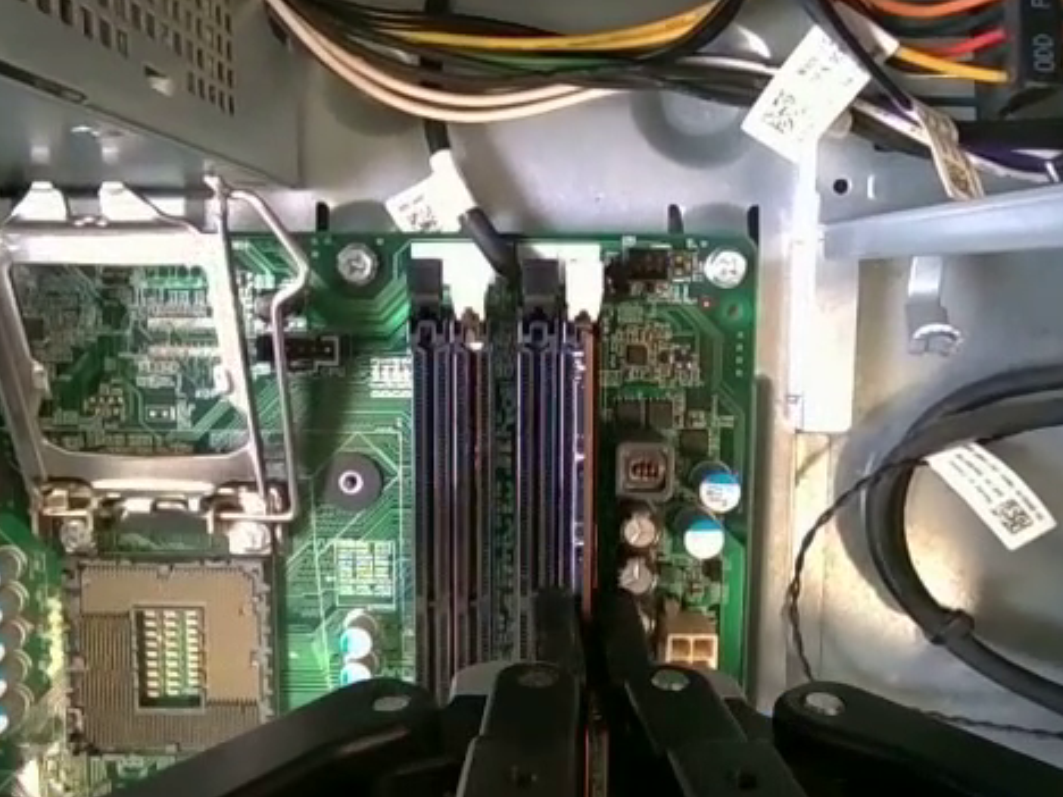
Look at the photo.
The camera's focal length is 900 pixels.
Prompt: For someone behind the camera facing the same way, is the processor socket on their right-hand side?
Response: no

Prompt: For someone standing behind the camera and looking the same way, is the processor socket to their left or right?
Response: left

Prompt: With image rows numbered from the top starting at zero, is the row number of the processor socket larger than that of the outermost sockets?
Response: yes

